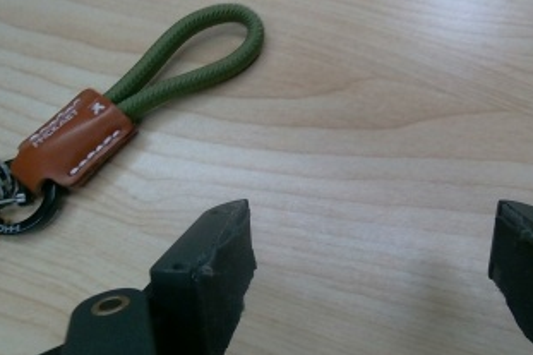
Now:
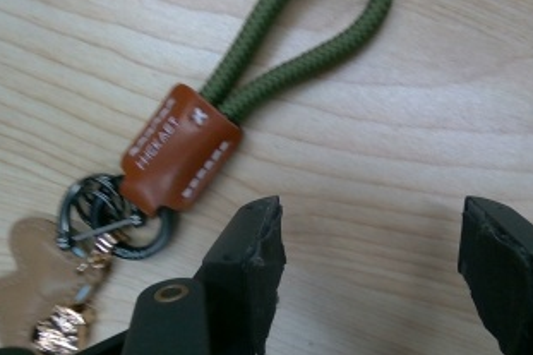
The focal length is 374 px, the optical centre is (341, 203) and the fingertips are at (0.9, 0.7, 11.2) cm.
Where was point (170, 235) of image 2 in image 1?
[50, 215]
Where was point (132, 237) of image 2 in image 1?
[10, 214]
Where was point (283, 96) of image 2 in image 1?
[174, 105]
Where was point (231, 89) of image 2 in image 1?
[130, 94]
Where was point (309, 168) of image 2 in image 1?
[195, 160]
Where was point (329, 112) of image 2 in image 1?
[212, 117]
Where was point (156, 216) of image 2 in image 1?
[42, 195]
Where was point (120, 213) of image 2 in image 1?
[7, 192]
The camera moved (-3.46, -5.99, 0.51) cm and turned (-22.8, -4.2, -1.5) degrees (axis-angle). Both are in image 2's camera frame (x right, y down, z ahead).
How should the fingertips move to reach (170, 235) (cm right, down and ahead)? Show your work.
Same point in image 1: (50, 215)
Lens distortion: small
With the camera's turn undone = (50, 215) rotated by (22.8, 4.2, 1.5) degrees = (75, 56)
Disparity in y = 56 - 235 = -179 px
Pixels from centre = 56 - 203 = -147 px
Depth = (focal length · move down - pixels from centre · move ahead) / disparity = (374 · (-5.99) - (-147) · 0.51) / (-179) = (-2240.26 - (-74.97)) / (-179) = -2165.29 / (-179) = 12.1 cm
Right of the camera = (x - centre x) · depth / focal length = (170 - 341) · 12.1 / 374 = -5.5 cm
Down from the camera = (y - centre y) · depth / focal length = (235 - 203) · 12.1 / 374 = 1.0 cm
Offset = (right, down, depth) - fingertips = (-5.5, 1.0, 12.1) - (0.9, 0.7, 11.2) = (-6.4, 0.3, 0.9) cm
Is that point where the fingertips would close? no
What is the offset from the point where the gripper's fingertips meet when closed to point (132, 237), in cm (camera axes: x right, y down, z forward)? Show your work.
Same point in image 1: (10, 214)
Lens distortion: small
With the camera's turn undone = (10, 214) rotated by (22.8, 4.2, 1.5) degrees = (36, 54)
Disparity in y = 54 - 237 = -183 px
Pixels from centre = 54 - 203 = -149 px
Depth = (focal length · move down - pixels from centre · move ahead) / disparity = (374 · (-5.99) - (-149) · 0.51) / (-183) = (-2240.26 - (-75.99)) / (-183) = -2164.27 / (-183) = 11.8 cm
Right of the camera = (x - centre x) · depth / focal length = (132 - 341) · 11.8 / 374 = -6.6 cm
Down from the camera = (y - centre y) · depth / focal length = (237 - 203) · 11.8 / 374 = 1.1 cm
Offset = (right, down, depth) - fingertips = (-6.6, 1.1, 11.8) - (0.9, 0.7, 11.2) = (-7.5, 0.4, 0.6) cm
Is that point where the fingertips would close? no
